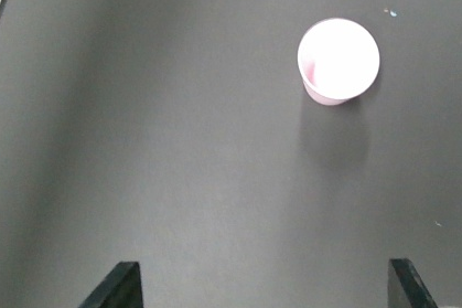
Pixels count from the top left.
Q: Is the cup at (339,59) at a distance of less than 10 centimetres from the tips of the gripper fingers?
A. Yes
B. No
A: B. No
